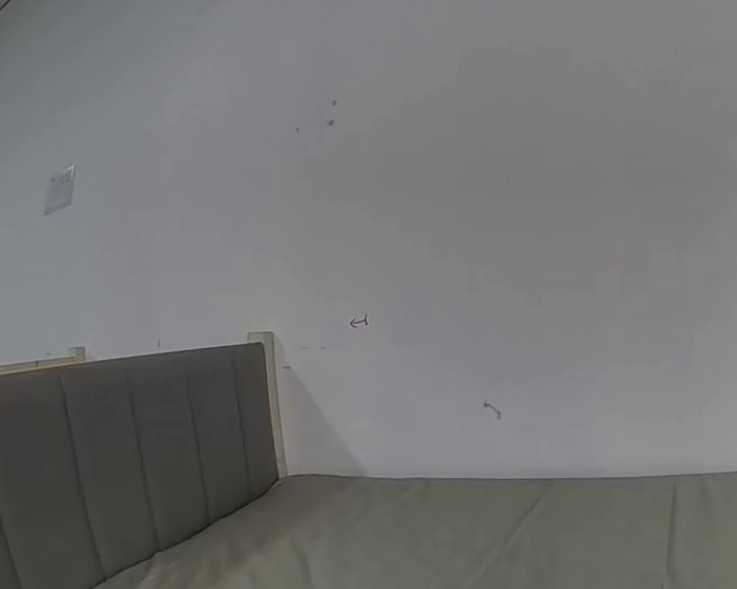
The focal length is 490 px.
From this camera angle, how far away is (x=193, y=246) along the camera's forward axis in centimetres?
149.6

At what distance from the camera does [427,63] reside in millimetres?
1227

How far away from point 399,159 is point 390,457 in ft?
2.493

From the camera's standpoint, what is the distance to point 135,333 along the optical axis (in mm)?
1585

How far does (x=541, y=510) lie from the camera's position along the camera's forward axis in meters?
0.828

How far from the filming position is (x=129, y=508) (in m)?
0.788

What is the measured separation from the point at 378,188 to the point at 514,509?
33.08 inches

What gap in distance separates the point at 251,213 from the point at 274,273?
19.7cm

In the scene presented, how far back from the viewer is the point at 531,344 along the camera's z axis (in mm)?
1078

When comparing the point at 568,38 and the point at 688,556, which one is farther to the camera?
the point at 568,38

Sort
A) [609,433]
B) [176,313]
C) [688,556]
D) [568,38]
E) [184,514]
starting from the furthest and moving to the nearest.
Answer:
[176,313] → [568,38] → [609,433] → [184,514] → [688,556]

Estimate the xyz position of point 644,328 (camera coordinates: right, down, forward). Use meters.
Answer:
(0.619, 0.066, 0.975)

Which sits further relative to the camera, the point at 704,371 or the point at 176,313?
the point at 176,313

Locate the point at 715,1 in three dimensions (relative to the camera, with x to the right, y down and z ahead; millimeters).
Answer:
(810, -847, 923)

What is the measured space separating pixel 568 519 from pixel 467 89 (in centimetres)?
103.9

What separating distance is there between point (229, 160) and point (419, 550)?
1.215 metres

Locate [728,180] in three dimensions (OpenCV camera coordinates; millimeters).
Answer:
(810, -309, 905)

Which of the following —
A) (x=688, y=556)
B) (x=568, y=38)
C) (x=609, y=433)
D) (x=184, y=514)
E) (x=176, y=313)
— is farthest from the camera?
(x=176, y=313)

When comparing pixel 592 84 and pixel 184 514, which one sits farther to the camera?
pixel 592 84

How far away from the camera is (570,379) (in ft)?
3.402

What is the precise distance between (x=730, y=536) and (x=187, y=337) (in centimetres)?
149.3

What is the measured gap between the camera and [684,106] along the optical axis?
95.5 cm

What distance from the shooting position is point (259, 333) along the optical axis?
1353 millimetres
